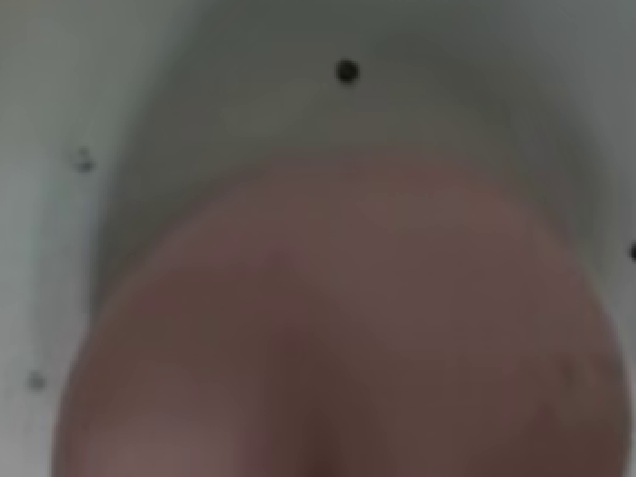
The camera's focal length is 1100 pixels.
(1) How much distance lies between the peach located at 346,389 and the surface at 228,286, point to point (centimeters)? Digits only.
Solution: 1.7
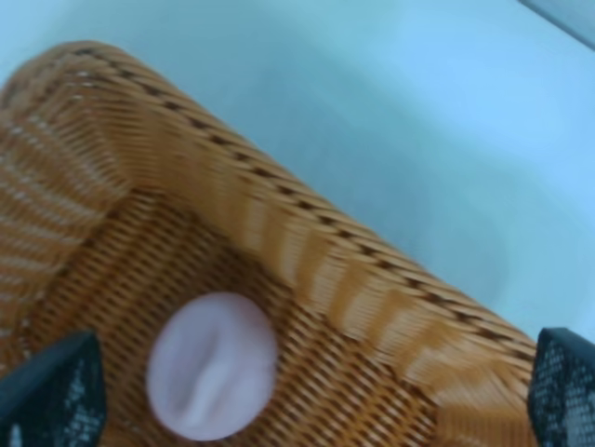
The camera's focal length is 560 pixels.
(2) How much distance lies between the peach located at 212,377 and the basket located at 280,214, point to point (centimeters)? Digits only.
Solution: 8.9
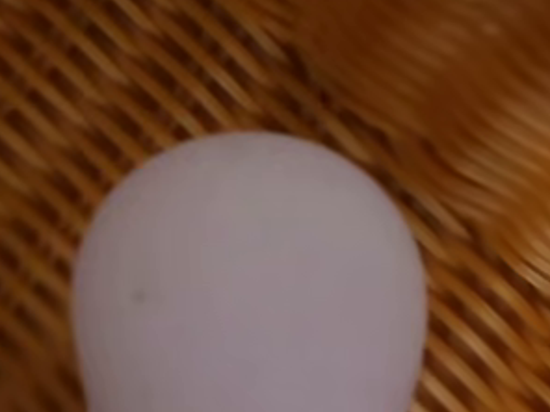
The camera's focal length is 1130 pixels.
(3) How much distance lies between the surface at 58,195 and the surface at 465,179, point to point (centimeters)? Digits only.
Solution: 7.4
